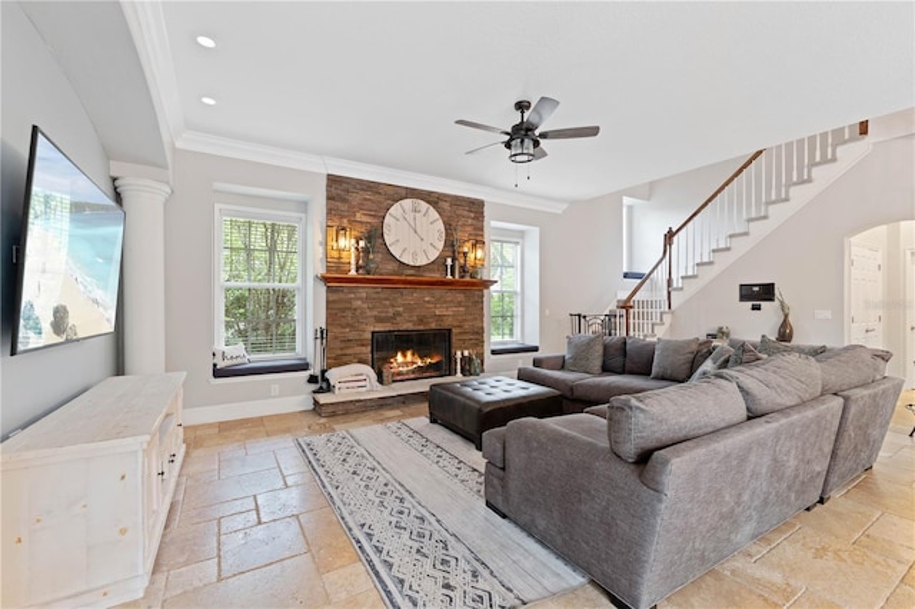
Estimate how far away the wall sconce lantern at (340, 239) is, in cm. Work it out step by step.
Edges: (341, 225), (341, 254)
True span ≈ 34.2 cm
Span in pixels = 254 - 225 = 29 px
Focal length ≈ 400 px
Distance = focal length * true span / span in pixels = 400 * 34.2 / 29 = 471.7 cm
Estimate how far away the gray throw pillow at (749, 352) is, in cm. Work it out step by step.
Edges: (727, 363), (767, 355)
True span ≈ 31.4 cm
Span in pixels = sqrt((767 - 727)^2 + (363 - 355)^2) = 41 px
Distance = focal length * true span / span in pixels = 400 * 31.4 / 41 = 306.3 cm
